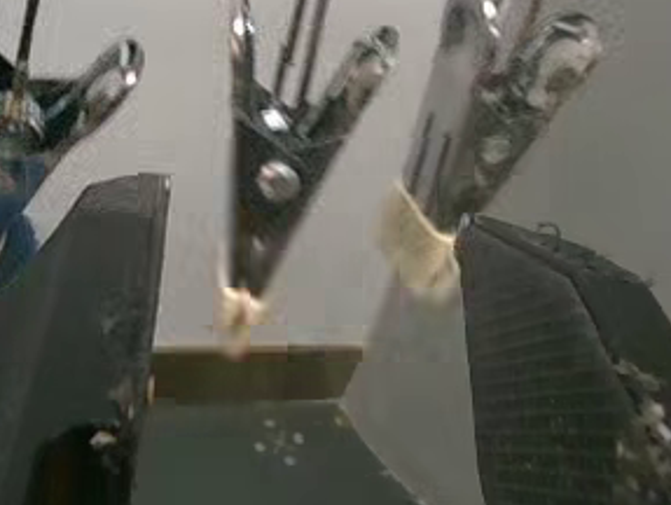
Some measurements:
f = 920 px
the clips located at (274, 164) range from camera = 16.1 cm.
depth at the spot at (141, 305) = 7.4 cm.
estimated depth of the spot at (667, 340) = 7.8 cm.
